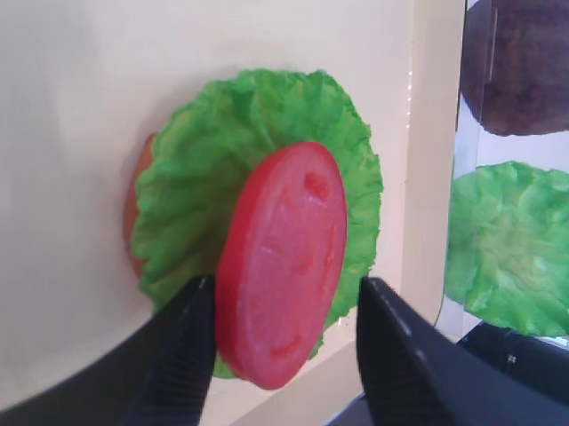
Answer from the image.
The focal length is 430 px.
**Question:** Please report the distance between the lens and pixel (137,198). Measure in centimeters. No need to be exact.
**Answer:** 13

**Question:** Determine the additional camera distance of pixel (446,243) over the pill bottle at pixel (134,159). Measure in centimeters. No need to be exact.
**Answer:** No pill bottle in view

